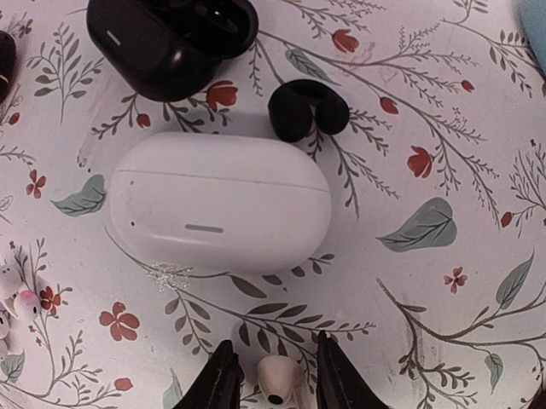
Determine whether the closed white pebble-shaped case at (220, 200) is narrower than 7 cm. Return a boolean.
True

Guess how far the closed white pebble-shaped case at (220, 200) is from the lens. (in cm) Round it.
7 cm.

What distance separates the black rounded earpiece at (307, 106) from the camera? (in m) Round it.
0.09 m.

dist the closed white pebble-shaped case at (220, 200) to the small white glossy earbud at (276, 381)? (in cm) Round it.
6 cm.

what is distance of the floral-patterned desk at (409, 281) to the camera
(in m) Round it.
0.10 m.

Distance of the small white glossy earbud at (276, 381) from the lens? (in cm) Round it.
8 cm.

